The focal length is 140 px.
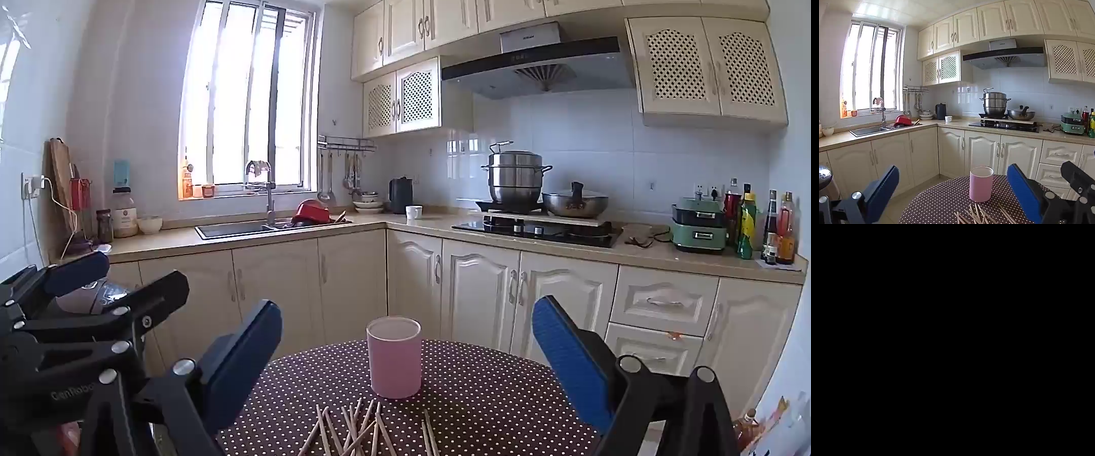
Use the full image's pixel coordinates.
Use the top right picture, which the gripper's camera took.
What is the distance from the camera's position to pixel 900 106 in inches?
75.34

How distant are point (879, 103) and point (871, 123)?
1.043 ft

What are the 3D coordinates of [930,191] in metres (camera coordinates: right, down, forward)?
(-0.099, 0.301, 0.457)

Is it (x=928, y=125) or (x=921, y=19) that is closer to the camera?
(x=928, y=125)

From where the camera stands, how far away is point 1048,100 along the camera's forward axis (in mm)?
1399

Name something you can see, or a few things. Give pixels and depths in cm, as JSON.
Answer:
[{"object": "pink cylindrical cup", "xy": [981, 184], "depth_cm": 38.9}]

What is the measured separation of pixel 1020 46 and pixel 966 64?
2.578ft

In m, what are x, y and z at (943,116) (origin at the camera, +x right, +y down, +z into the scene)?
(-0.195, 0.071, 2.022)

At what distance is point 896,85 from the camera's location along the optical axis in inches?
74.89

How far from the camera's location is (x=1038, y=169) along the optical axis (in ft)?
3.31

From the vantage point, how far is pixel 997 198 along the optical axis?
1.323ft

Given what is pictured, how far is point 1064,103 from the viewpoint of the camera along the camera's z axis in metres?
1.28

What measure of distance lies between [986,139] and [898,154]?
87.9cm

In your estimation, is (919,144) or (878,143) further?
(919,144)

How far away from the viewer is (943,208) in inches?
14.28

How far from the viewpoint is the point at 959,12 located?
153.6cm

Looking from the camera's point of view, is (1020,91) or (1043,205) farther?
(1020,91)

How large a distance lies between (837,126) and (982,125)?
1.62 m
